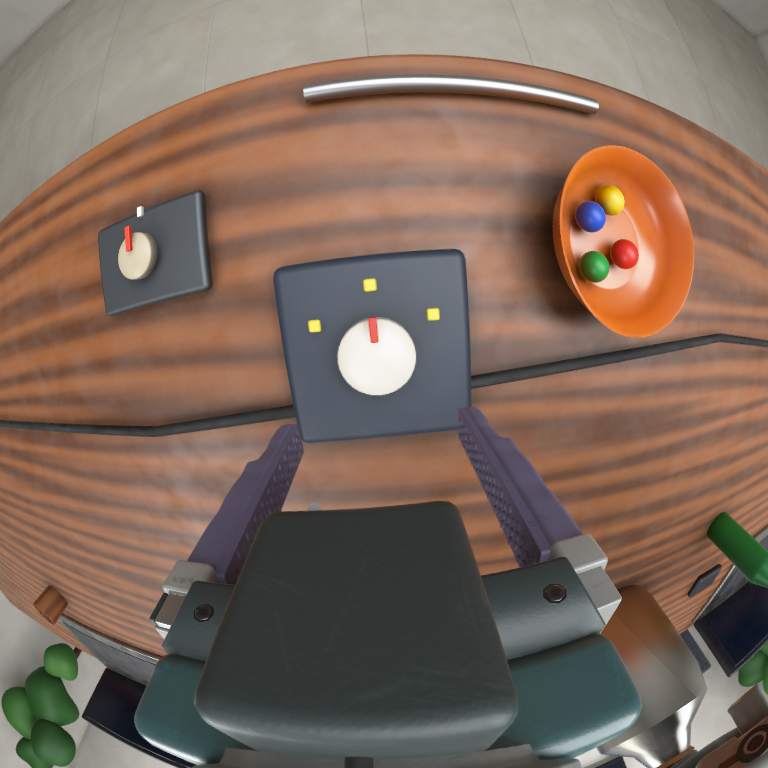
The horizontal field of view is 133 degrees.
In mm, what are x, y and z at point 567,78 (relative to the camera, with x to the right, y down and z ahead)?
(189, -314, 198)

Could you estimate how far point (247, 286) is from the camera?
266mm

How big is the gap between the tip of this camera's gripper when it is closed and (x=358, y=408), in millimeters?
118

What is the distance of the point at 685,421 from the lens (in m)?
0.318

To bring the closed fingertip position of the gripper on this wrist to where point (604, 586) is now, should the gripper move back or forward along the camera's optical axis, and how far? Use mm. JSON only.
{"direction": "back", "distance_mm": 113}

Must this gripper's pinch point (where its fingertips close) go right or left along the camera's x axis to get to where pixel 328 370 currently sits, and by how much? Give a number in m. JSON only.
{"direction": "left", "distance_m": 0.044}

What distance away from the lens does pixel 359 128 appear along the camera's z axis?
22.5 cm

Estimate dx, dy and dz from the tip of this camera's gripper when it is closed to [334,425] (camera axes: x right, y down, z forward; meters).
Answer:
(-0.041, 0.012, 0.121)

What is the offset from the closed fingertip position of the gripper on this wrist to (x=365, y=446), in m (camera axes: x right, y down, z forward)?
(-0.015, 0.036, 0.148)

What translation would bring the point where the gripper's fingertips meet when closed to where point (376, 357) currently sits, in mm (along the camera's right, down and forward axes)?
(-3, -44, 76)

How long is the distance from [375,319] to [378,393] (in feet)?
0.192

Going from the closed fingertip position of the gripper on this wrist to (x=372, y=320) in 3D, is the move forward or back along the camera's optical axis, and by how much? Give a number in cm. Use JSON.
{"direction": "forward", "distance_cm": 6.5}

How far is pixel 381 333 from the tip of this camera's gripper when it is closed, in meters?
0.094

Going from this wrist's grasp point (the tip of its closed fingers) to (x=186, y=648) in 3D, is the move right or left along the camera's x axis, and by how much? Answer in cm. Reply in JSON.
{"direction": "left", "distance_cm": 3.3}

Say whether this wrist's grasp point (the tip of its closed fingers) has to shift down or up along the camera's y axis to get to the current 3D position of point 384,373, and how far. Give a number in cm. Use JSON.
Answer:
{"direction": "up", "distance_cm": 3.2}

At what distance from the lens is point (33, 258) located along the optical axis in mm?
236

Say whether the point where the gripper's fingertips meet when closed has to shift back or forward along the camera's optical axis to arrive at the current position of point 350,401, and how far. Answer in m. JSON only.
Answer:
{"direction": "forward", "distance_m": 0.114}

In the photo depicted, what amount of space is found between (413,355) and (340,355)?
0.055 metres

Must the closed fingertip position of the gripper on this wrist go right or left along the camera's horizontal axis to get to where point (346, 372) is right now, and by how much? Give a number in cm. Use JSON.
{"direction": "left", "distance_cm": 2.6}

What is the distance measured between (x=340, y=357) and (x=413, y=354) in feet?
0.180
